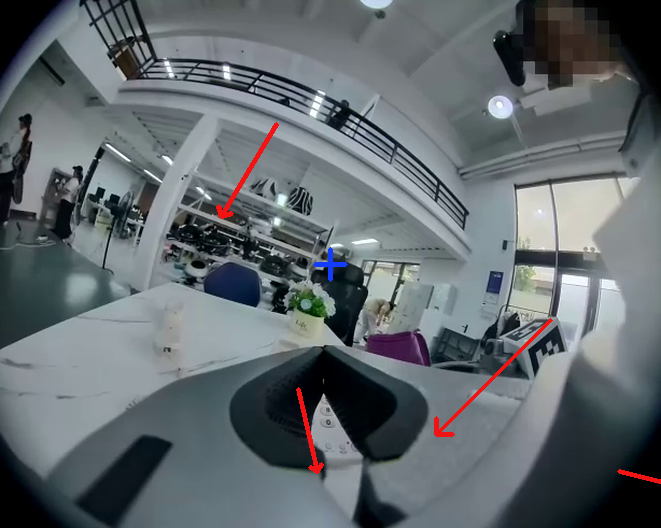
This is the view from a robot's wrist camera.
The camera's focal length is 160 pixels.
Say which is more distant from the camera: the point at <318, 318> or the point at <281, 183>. point at <281, 183>
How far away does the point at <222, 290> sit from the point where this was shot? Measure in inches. 41.6
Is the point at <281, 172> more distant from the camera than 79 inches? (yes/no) yes
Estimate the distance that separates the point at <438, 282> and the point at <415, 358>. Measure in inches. 168.6
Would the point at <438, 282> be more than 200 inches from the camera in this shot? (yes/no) no
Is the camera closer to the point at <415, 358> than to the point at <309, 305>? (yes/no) yes
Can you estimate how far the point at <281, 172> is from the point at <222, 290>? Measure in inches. 112.8
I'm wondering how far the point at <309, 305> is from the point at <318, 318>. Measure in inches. 2.9
